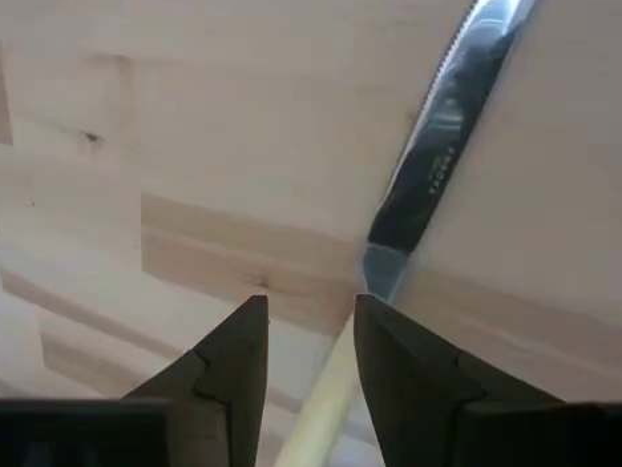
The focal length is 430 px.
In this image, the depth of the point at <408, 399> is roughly 8 centimeters.
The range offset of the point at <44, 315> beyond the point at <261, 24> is 9 centimeters.
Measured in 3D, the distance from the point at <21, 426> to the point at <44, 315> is 23 centimeters.
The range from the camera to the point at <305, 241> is 16 centimeters.
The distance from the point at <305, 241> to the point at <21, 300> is 18 centimeters.
